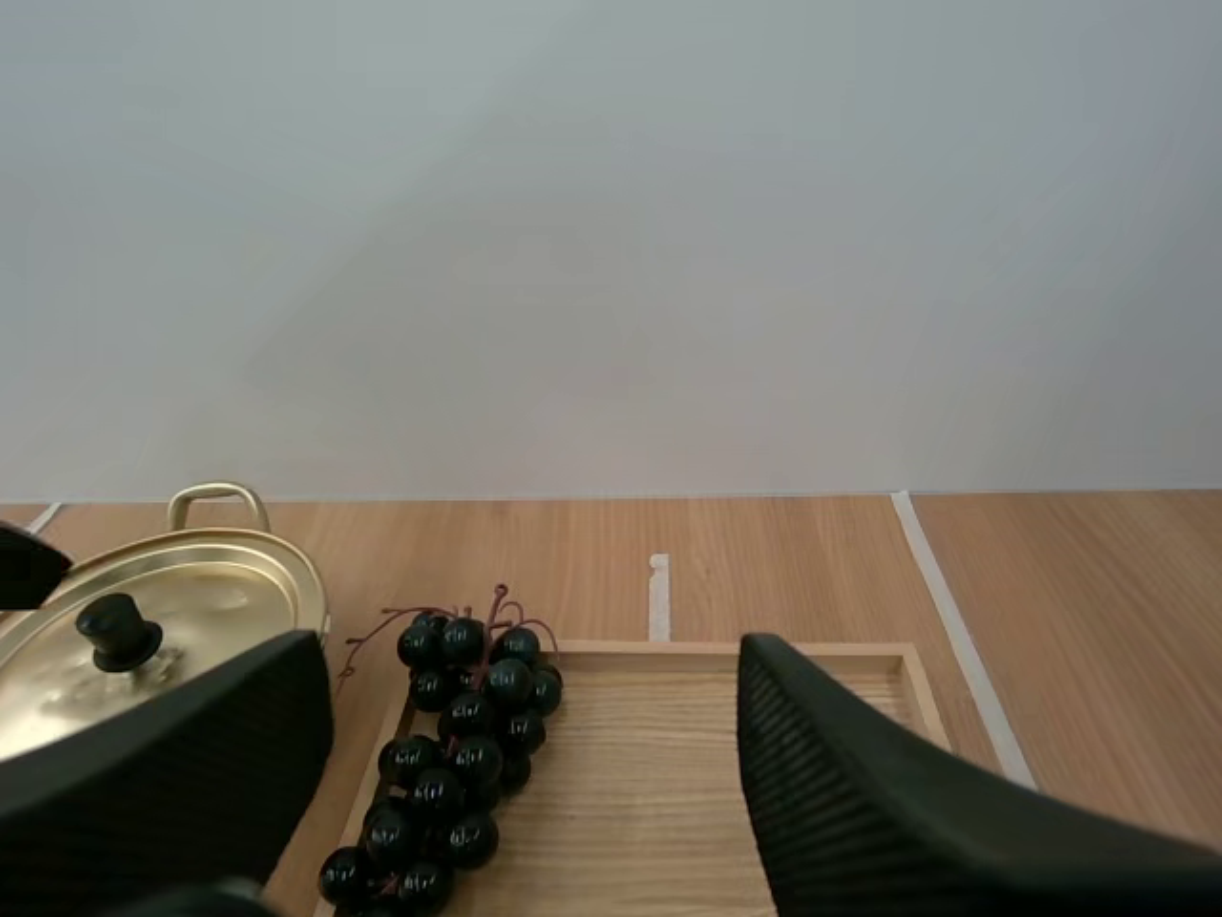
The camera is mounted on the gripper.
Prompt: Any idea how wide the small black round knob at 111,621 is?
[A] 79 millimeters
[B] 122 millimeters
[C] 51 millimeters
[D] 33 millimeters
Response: [D] 33 millimeters

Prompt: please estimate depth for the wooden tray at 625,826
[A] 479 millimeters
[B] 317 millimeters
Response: [B] 317 millimeters

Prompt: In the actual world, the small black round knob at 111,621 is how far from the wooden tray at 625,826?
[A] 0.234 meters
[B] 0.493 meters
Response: [A] 0.234 meters

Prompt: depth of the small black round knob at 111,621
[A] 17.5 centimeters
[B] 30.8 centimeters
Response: [B] 30.8 centimeters

